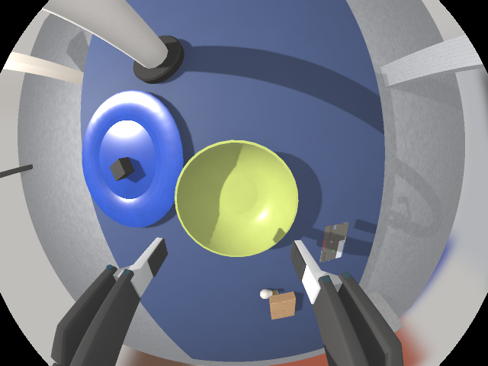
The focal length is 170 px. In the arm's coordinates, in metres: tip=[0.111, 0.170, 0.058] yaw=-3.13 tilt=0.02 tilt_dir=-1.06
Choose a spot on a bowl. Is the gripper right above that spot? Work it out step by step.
Bowl: pixel (236, 198)
Where the gripper would land: (234, 197)
Error right in the image ≈ 0.004 m
Error up in the image ≈ -0.002 m
Image right, in the arm's axes = (cos(yaw), sin(yaw)) = (cos(-3.13), sin(-3.13)) = (-1.000, -0.012)
Image up, in the arm's axes = (-sin(yaw), cos(yaw)) = (0.012, -1.000)
Move = error right × image right + error up × image up = 0.004 × (-1.000, -0.012) + (-0.002) × (0.012, -1.000) = (-0.004, 0.002) m
New position = tip + move = (0.111, 0.170) + (-0.004, 0.002) = (0.107, 0.172) m
Length of the move = √((-0.004)² + 0.002²) = 0.004 m
Lined up (within 0.02 m)? 0.004 < 0.02, so yes
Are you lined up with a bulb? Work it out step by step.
Bulb: pixel (268, 293)
Where the gripper would land: (234, 197)
Error right in the image ≈ 0.065 m
Error up in the image ≈ -0.207 m
Image right, in the arm's axes = (cos(yaw), sin(yaw)) = (cos(-3.13), sin(-3.13)) = (-1.000, -0.012)
Image up, in the arm's axes = (-sin(yaw), cos(yaw)) = (0.012, -1.000)
Move = error right × image right + error up × image up = 0.065 × (-1.000, -0.012) + (-0.207) × (0.012, -1.000) = (-0.067, 0.206) m
New position = tip + move = (0.111, 0.170) + (-0.067, 0.206) = (0.044, 0.376) m
Length of the move = √((-0.067)² + 0.206²) = 0.217 m
Lined up (within 0.02 m)? 0.217 ≥ 0.02, so no
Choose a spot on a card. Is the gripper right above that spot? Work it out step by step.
Card: pixel (334, 242)
Where the gripper would land: (234, 197)
Error right in the image ≈ 0.193 m
Error up in the image ≈ -0.097 m
Image right, in the arm's axes = (cos(yaw), sin(yaw)) = (cos(-3.13), sin(-3.13)) = (-1.000, -0.012)
Image up, in the arm's axes = (-sin(yaw), cos(yaw)) = (0.012, -1.000)
Move = error right × image right + error up × image up = 0.193 × (-1.000, -0.012) + (-0.097) × (0.012, -1.000) = (-0.194, 0.095) m
New position = tip + move = (0.111, 0.170) + (-0.194, 0.095) = (-0.083, 0.265) m
Length of the move = √((-0.194)² + 0.095²) = 0.216 m
Lined up (within 0.02 m)? 0.216 ≥ 0.02, so no
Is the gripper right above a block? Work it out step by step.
Block: pixel (121, 168)
Where the gripper would land: (234, 197)
Error right in the image ≈ -0.177 m
Error up in the image ≈ 0.051 m
Image right, in the arm's axes = (cos(yaw), sin(yaw)) = (cos(-3.13), sin(-3.13)) = (-1.000, -0.012)
Image up, in the arm's axes = (-sin(yaw), cos(yaw)) = (0.012, -1.000)
Move = error right × image right + error up × image up = -0.177 × (-1.000, -0.012) + 0.051 × (0.012, -1.000) = (0.178, -0.049) m
New position = tip + move = (0.111, 0.170) + (0.178, -0.049) = (0.289, 0.121) m
Length of the move = √(0.178² + (-0.049)²) = 0.185 m
Lined up (within 0.02 m)? 0.185 ≥ 0.02, so no
